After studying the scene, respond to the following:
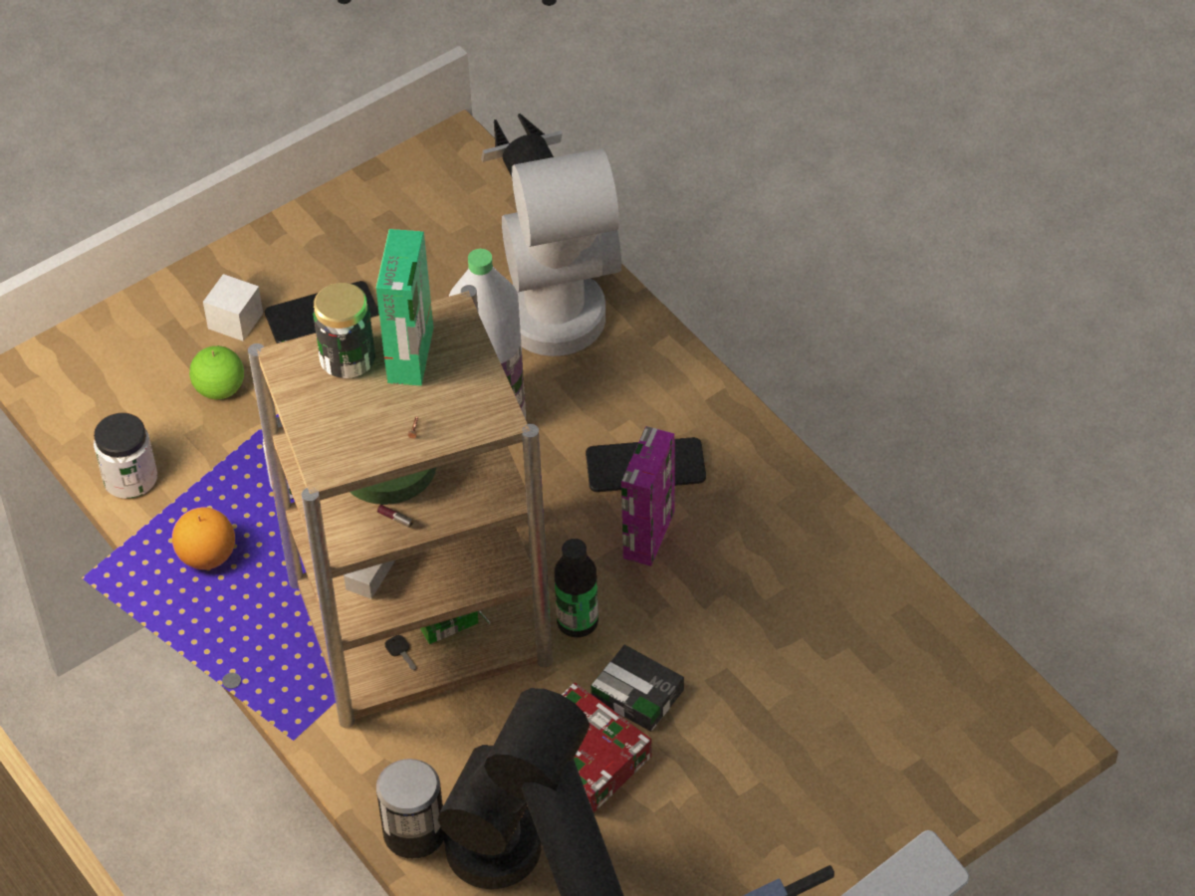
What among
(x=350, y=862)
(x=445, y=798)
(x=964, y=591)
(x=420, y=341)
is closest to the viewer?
(x=420, y=341)

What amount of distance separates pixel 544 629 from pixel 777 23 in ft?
6.934

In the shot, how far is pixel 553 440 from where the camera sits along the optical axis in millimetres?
3818

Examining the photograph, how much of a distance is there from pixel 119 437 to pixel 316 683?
0.417m

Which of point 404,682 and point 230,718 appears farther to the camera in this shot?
point 230,718

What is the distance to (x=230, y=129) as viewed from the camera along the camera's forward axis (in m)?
5.212

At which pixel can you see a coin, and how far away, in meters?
(231, 680), 3.590 meters

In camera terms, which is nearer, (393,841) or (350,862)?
(393,841)

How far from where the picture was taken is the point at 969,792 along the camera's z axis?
3.469 m

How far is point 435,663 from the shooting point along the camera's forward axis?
11.752ft

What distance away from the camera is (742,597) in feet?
11.988

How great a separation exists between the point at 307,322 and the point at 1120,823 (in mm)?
1404

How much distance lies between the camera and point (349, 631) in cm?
343.7

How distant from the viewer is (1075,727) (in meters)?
3.523

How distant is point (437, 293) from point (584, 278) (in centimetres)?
25.5

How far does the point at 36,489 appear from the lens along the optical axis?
4.161 metres

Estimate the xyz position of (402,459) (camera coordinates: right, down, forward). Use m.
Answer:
(-0.215, 0.013, 3.226)

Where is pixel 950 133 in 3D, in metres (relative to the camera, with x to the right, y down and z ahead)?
(0.624, -0.555, 5.166)
